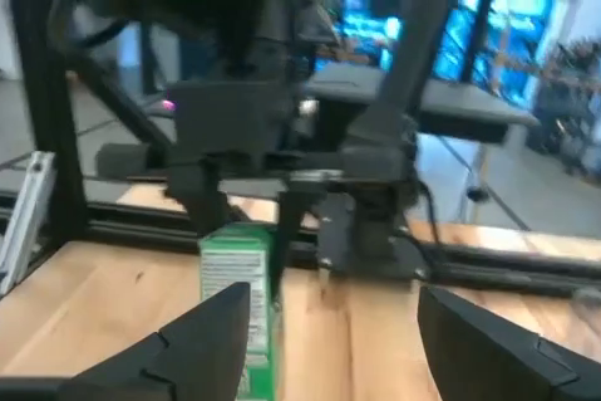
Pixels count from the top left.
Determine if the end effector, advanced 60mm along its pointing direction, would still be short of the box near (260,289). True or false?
true
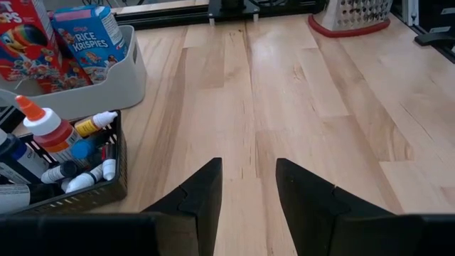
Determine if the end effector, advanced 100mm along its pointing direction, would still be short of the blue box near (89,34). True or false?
true
